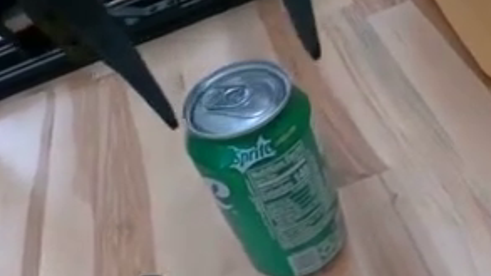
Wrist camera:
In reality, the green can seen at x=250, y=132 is 0.06 metres wide.
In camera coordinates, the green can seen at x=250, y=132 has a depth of 0.25 metres.
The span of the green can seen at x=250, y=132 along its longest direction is 0.13 metres.
